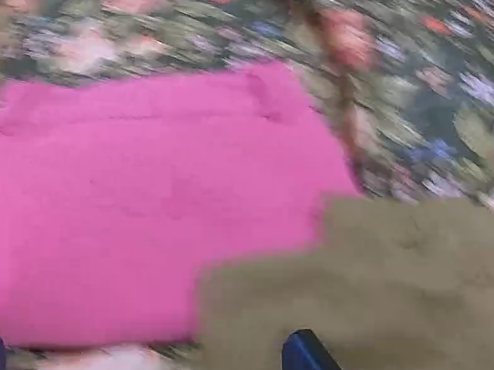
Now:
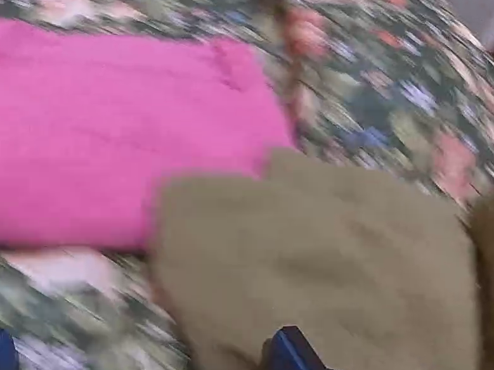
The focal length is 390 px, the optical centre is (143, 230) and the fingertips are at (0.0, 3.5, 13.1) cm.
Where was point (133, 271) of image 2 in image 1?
[185, 362]
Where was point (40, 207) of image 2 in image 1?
[77, 299]
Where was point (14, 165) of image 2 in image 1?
[43, 251]
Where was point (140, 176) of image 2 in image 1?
[183, 251]
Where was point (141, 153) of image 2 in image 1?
[181, 220]
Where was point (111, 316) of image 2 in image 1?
out of view
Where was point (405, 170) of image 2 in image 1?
[480, 182]
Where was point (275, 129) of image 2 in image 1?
[331, 165]
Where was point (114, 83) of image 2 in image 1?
[140, 140]
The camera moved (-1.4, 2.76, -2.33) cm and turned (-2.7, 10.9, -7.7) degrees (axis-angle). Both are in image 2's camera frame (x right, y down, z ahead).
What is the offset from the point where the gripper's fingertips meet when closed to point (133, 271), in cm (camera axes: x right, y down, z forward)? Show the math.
In image 1: (185, 362)
Lens distortion: too large to triangulate
Depth by eye ≈ 17.2 cm
Right of the camera = (x − centre x) × depth / focal length = (133 − 143) × 17.2 / 390 = -0.4 cm
Down from the camera = (y − centre y) × depth / focal length = (271 − 230) × 17.2 / 390 = 1.8 cm
From the fingertips = (right, down, depth) − fingertips = (-0.4, 1.8, 17.2) − (0.0, 3.5, 13.1) = (-0.4, -1.7, 4.1) cm
Would closing now pinch that exact spot? no
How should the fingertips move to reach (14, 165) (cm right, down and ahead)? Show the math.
In image 1: (43, 251)
Lens distortion: small
Corrected for the turn = (43, 251) rotated by (2.7, -10.9, 7.7) degrees = (-42, 214)
Parallax in x = -42 − 14 = -56 px
Pixels from centre = -42 − 143 = -185 px
Depth = (focal length × move right − pixels from centre × move ahead) / parallax = (390 × (-1.4) − (-185) × (-2.33)) / (-56) = (-546 − 431.05) / (-56) = -977.05 / (-56) = 17.4 cm
Right of the camera ≈ -6.0 cm
Down from the camera ≈ -3.0 cm
From the fingertips = (right, down, depth) − fingertips = (-6.0, -3.0, 17.4) − (0.0, 3.5, 13.1) = (-6.0, -6.5, 4.3) cm
Would closing now pinch that exact spot? no
